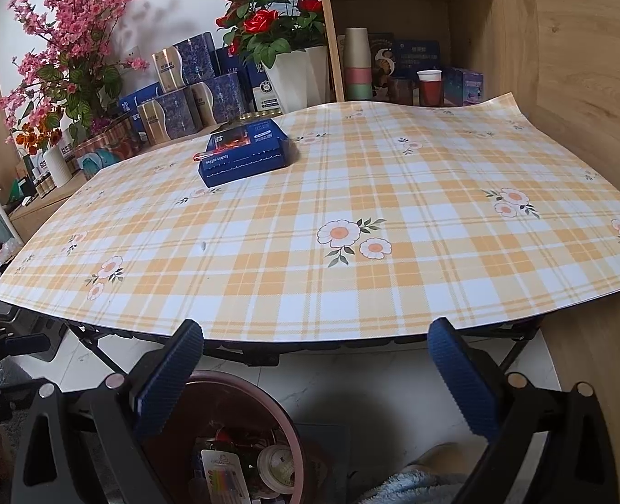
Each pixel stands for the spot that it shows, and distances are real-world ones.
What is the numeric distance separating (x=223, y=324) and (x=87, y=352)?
99.9 cm

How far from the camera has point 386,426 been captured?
1.713ft

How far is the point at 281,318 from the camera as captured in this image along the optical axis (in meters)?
0.192

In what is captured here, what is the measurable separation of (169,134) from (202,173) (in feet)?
2.133

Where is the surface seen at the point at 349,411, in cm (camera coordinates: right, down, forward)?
(8.7, 36.4, 56.6)

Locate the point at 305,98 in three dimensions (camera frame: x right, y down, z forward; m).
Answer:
(-0.013, -0.374, 0.618)

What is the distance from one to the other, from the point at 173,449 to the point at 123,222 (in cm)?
37.0

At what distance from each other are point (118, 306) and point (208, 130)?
2.484 ft

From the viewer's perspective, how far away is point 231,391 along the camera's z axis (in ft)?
1.077

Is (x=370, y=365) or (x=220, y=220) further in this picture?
(x=370, y=365)

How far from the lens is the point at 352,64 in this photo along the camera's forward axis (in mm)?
557

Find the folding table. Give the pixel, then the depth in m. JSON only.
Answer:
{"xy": [361, 225], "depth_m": 0.257}

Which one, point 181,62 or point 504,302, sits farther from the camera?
point 181,62

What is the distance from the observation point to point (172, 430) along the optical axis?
0.339 m

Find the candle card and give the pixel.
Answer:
[224, 481]

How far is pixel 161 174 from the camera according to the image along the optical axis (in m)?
0.478

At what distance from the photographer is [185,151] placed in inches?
22.28

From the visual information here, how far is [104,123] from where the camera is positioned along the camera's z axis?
0.850m

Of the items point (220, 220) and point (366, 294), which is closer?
point (366, 294)
